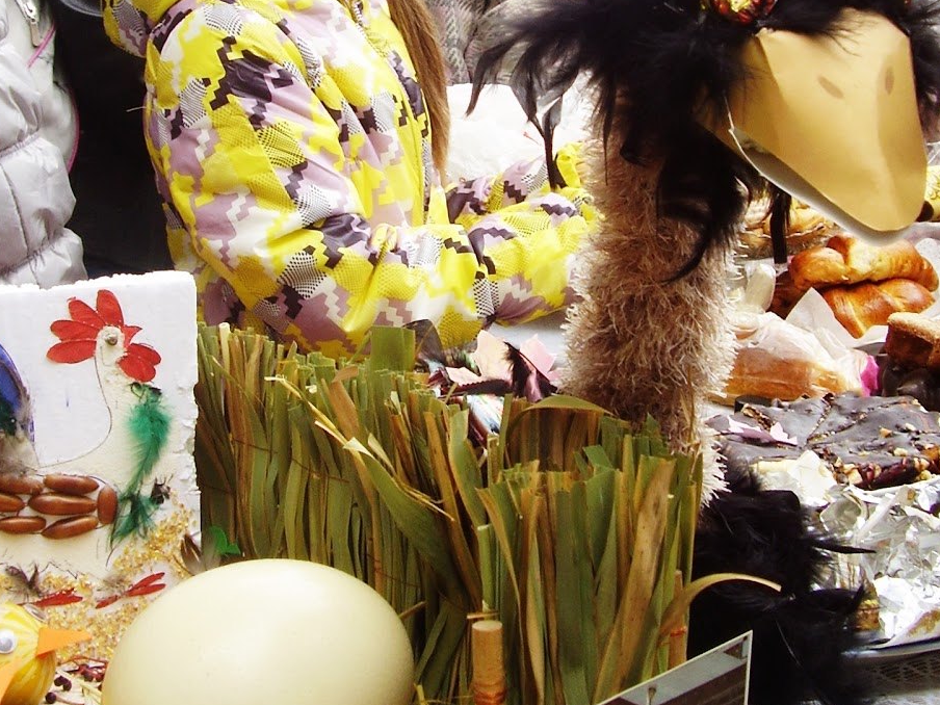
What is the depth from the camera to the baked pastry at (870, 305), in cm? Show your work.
Edges: (838, 321), (922, 286)
Actual size across the view: about 12.8 cm
Size in the image = sqrt((922 - 838)^2 + (321 - 286)^2) = 91 px
Focal length: about 1480 px
Depth = focal length * actual size / size in the image = 1480 * 12.8 / 91 = 208.2 cm
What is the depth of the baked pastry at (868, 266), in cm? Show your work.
Edges: (778, 279), (938, 279)
Actual size across the view: about 22.9 cm
Size in the image = 938 - 778 = 160 px
Depth = focal length * actual size / size in the image = 1480 * 22.9 / 160 = 211.8 cm
